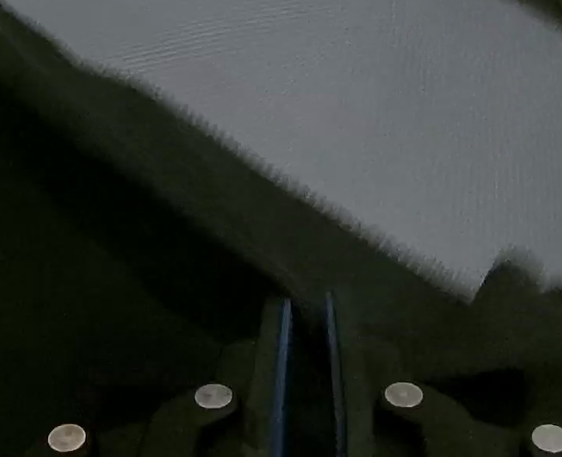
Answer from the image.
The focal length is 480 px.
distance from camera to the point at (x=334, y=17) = 31.9 centimetres
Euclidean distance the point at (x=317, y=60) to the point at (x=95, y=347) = 22.0 centimetres
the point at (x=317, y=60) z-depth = 30.0 centimetres
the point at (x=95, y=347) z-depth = 19.6 centimetres
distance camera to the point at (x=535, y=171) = 26.8 centimetres
